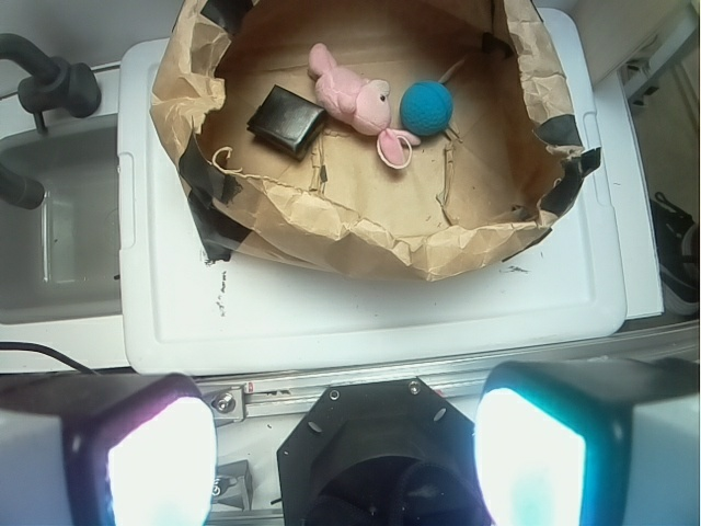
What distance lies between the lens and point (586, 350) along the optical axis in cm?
31.1

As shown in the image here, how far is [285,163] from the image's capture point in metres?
0.318

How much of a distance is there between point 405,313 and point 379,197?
0.104 meters

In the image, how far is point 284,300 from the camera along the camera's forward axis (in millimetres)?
312

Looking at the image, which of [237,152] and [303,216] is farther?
[237,152]

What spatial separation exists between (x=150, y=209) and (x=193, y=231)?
45mm

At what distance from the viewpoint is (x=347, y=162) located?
0.321m

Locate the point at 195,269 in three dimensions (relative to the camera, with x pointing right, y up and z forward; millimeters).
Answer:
(-121, -1, 315)

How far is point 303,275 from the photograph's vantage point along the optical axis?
1.028 ft

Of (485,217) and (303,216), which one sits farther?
(485,217)

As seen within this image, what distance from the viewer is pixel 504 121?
305mm

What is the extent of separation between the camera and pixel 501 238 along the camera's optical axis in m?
0.208

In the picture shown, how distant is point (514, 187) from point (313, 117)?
181 millimetres

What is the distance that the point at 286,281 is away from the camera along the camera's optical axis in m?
0.314

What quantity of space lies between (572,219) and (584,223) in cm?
1.2

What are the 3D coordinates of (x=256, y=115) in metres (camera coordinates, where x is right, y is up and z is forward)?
(-0.065, 0.130, 0.304)

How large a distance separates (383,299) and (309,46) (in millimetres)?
236

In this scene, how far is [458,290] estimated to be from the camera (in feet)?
1.027

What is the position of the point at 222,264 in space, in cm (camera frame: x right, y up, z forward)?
(-9.6, 0.3, 31.5)

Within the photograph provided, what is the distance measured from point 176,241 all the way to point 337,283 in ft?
0.483
